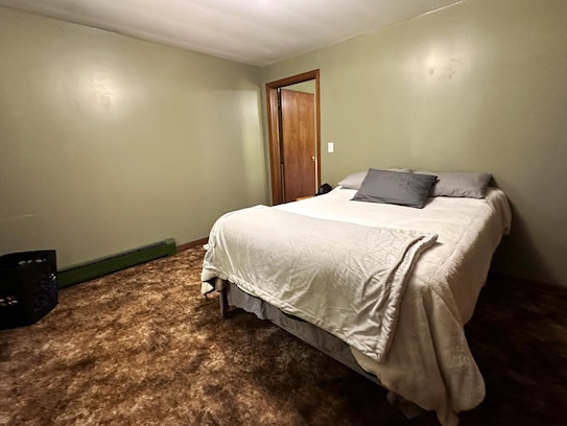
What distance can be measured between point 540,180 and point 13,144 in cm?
425

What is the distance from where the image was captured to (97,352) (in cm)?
171

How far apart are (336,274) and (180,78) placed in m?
2.99

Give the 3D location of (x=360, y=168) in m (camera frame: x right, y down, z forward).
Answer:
(0.89, -0.52, 3.16)

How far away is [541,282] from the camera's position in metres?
2.31

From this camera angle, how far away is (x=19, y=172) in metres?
2.26

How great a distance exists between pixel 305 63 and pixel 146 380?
11.5 feet

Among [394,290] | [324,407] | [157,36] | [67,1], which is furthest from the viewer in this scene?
[157,36]

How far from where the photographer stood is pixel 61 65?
2.34 metres

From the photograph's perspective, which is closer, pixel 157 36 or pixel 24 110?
pixel 24 110

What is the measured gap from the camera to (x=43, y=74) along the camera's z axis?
7.43ft

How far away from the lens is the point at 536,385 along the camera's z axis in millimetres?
1398

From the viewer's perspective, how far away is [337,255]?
125cm

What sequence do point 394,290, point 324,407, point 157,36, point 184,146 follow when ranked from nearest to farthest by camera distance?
point 394,290 → point 324,407 → point 157,36 → point 184,146

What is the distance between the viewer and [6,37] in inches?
81.7

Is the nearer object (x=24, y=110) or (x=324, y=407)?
(x=324, y=407)

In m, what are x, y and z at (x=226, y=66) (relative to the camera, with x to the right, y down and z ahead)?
(-0.75, -1.92, 3.50)

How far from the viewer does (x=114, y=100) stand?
2668 mm

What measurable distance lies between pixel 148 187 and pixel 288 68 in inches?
91.7

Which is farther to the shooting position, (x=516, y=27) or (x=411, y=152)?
(x=411, y=152)

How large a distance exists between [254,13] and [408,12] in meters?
1.37

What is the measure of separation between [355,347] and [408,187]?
1.52m

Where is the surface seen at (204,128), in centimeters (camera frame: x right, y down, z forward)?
(-100, -106, 339)
